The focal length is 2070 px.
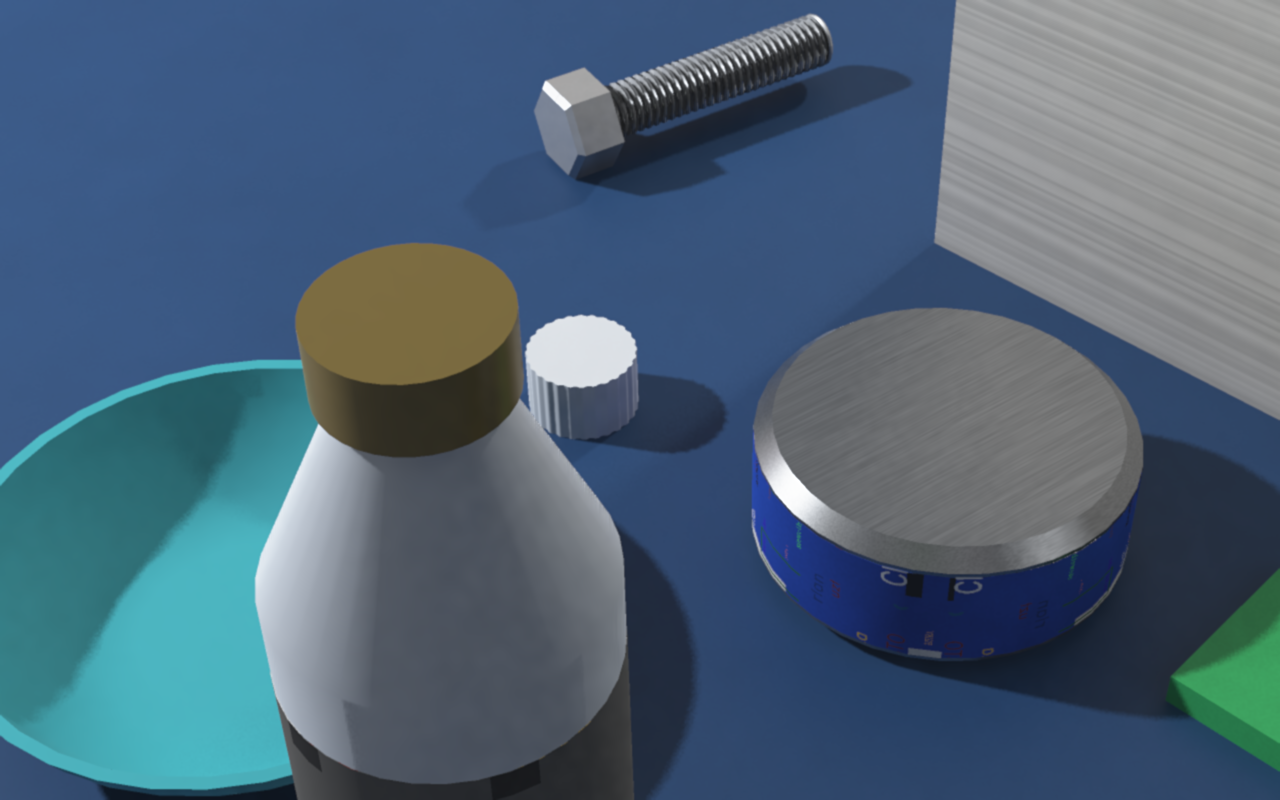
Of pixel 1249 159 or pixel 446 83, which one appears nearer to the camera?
pixel 1249 159

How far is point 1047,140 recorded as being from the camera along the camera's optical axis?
0.509m

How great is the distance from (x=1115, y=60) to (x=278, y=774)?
24.9cm

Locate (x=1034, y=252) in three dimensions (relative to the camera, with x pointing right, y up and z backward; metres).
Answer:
(0.101, 0.038, -0.532)

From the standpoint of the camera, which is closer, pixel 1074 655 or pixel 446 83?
pixel 1074 655

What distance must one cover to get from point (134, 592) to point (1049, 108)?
0.244 metres

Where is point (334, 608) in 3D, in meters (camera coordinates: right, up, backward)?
(-0.043, -0.029, -0.291)

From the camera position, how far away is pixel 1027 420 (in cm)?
45.2

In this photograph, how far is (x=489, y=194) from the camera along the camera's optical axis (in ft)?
1.895

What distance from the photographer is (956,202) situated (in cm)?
54.3

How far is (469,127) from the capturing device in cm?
60.2

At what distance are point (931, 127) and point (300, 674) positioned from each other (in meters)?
0.348

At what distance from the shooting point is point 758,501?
1.502 ft

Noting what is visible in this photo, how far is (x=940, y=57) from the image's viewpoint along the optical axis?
62.4 centimetres

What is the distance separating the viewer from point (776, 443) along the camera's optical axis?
1.472 ft

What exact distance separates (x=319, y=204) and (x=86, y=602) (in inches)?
6.20

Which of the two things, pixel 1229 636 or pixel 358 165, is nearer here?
pixel 1229 636
